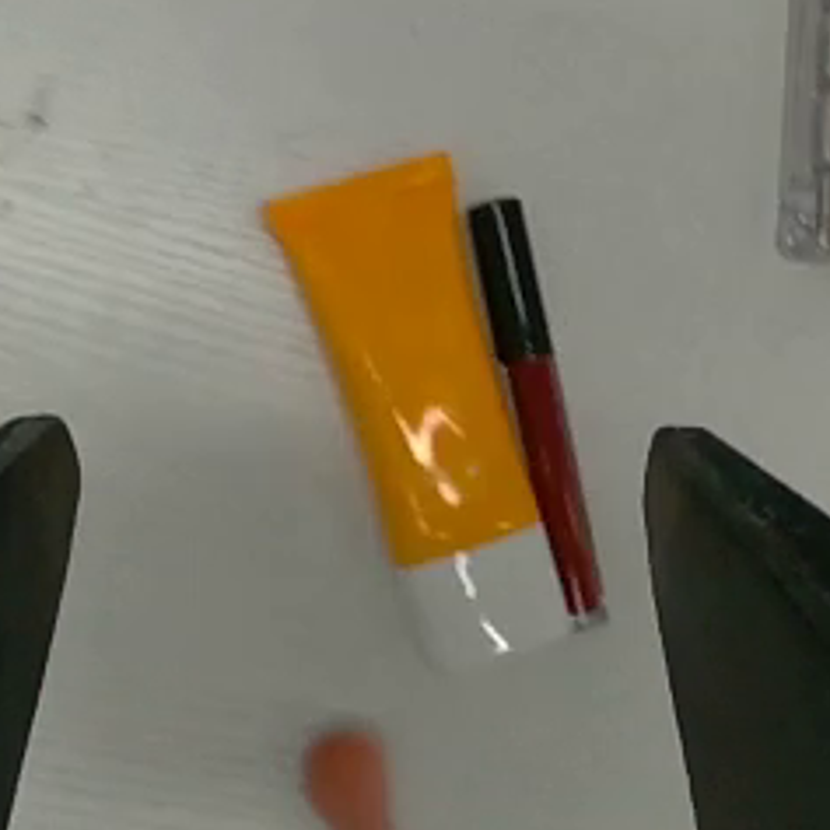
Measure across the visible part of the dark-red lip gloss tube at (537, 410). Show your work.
Physical size: about 10.2 cm
Edges: (491, 201), (585, 625)
Apparent size = sqrt((585 - 491)^2 + (625 - 201)^2) = 434 px
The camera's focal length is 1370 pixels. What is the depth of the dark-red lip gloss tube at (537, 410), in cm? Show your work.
Depth = focal length * physical size / apparent size = 1370 * 10.2 / 434 = 32.2 cm
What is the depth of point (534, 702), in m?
0.327
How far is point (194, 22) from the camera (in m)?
0.319
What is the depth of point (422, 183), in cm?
31.9
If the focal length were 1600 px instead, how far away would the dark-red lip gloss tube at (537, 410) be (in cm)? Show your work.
Depth = focal length * physical size / apparent size = 1600 * 10.2 / 434 = 37.6 cm
